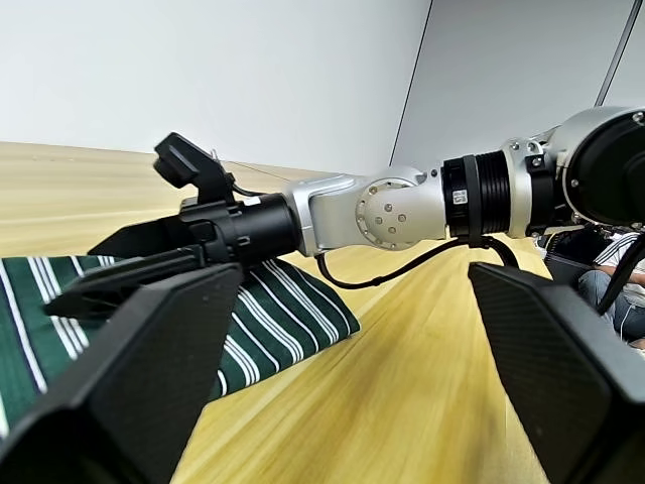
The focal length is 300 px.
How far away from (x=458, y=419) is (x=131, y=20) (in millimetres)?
852

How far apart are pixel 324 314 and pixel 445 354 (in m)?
0.122

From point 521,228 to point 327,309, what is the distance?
0.165 metres

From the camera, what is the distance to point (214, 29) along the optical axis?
0.739 metres

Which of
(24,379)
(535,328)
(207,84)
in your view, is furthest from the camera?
(207,84)

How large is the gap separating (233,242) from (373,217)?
9.9 cm

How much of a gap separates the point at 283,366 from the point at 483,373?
18.1cm

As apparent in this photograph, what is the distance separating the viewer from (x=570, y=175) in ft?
0.614

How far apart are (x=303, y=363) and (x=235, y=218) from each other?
117 millimetres

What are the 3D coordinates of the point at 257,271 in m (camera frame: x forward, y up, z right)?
(0.282, -0.012, -0.067)

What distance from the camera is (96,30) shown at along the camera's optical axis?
562 mm

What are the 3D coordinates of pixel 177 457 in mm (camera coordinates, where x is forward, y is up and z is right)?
(63, -41, -31)

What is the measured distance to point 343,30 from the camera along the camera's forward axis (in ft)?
3.539

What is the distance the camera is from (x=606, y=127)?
0.175 meters

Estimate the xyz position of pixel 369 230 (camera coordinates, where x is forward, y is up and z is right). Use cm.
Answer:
(22.5, 2.1, 2.9)

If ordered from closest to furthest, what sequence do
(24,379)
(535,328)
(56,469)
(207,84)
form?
(56,469), (535,328), (24,379), (207,84)

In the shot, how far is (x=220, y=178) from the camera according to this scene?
0.199m

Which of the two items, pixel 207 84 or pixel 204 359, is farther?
pixel 207 84

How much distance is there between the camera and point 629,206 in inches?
6.99

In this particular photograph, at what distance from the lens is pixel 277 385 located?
0.202 meters

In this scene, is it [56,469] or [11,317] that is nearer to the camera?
[56,469]

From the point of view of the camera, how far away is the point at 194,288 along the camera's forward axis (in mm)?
68

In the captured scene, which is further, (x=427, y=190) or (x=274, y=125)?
(x=274, y=125)
